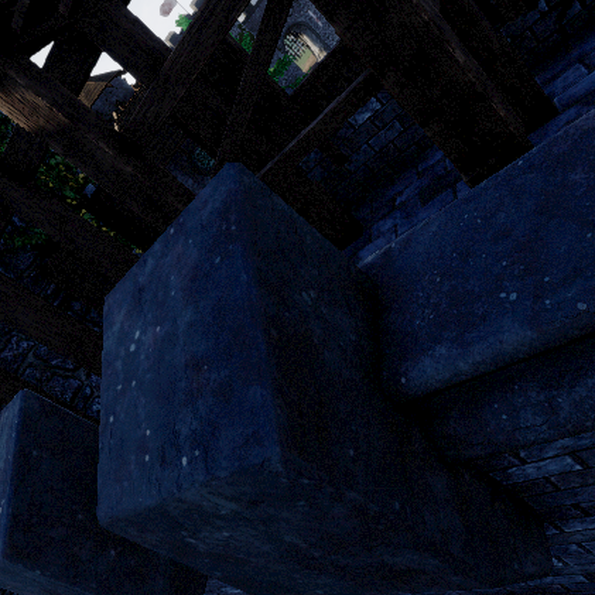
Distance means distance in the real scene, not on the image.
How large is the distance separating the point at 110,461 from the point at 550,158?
7.92 ft

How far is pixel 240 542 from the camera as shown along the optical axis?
191 centimetres

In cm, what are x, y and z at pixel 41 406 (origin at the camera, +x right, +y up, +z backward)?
(-224, -96, -367)

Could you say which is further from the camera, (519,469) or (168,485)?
(519,469)

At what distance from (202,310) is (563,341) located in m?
1.30

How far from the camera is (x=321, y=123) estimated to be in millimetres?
3121

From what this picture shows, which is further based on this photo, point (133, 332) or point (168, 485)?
point (133, 332)

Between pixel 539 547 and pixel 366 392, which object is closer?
pixel 366 392

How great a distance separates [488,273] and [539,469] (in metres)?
0.97

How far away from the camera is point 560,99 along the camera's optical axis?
4.11 meters

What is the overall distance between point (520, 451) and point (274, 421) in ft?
4.10

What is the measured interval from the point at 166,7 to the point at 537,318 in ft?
245

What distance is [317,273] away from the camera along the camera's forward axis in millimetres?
2031

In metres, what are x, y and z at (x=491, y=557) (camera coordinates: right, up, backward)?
(0.78, -1.08, -1.92)

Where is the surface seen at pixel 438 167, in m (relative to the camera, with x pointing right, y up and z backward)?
(1.41, 1.32, -4.93)

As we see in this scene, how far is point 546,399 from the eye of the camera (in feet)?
5.86

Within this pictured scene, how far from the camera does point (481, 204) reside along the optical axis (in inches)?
87.3

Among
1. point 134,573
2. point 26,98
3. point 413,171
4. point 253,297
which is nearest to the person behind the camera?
point 253,297

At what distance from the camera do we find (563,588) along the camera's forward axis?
3109 millimetres

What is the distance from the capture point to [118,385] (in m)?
2.28

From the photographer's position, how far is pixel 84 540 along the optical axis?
3.42 metres

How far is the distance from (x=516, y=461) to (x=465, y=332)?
773 mm

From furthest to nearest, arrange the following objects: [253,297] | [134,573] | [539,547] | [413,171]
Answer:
[413,171], [134,573], [539,547], [253,297]
